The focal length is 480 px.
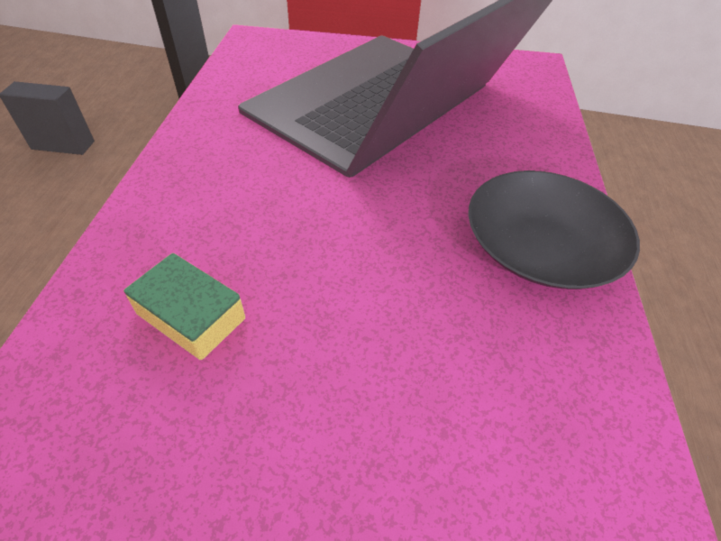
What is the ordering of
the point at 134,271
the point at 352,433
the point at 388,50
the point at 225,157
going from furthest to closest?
1. the point at 388,50
2. the point at 225,157
3. the point at 134,271
4. the point at 352,433

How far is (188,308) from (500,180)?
14.47 inches

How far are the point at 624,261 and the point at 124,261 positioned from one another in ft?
1.684

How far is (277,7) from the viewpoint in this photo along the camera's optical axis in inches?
96.08

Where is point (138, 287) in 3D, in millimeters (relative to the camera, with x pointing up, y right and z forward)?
(-15, -200, 428)

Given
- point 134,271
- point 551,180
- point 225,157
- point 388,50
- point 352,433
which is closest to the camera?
point 352,433

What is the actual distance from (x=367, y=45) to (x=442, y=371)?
612mm

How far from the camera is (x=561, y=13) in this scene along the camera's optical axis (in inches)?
85.26

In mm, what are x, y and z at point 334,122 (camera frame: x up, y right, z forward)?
(204, -35, 654)

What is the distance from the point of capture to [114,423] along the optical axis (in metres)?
0.384

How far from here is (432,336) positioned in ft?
1.468

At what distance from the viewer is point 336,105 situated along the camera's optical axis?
68.1 cm

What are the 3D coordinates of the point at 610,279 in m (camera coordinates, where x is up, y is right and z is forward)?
(-0.008, 0.241, 0.459)

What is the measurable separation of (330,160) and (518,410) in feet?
1.202

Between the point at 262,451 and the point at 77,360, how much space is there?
190mm

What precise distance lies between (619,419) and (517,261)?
0.180 metres

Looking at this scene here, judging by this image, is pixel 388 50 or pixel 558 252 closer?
pixel 558 252

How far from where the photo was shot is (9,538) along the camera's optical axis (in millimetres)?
330

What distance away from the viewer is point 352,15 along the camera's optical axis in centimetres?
176.7

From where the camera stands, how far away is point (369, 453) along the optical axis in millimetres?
375

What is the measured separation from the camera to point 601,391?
416 millimetres

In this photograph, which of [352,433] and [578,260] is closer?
[352,433]

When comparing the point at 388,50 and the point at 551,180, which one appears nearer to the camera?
the point at 551,180
